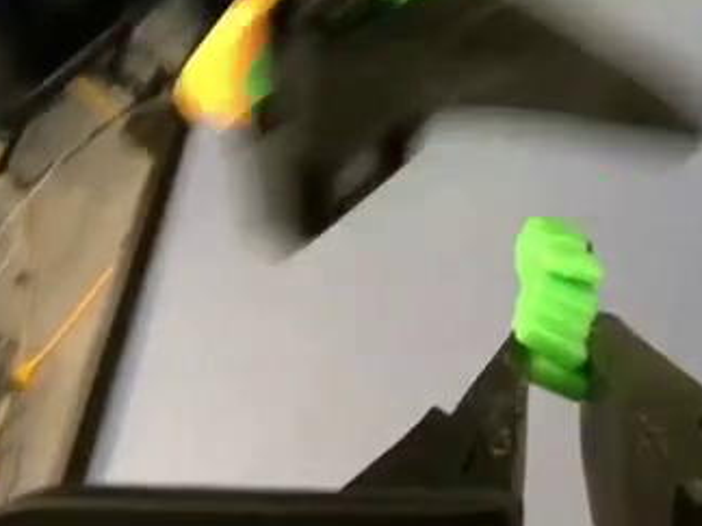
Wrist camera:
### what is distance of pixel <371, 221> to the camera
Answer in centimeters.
40.6 cm from the camera.

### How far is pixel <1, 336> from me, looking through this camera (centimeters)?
334.2 cm, roughly.

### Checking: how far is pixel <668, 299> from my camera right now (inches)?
Approximately 9.9 in.

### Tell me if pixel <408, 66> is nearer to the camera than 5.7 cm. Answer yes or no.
No

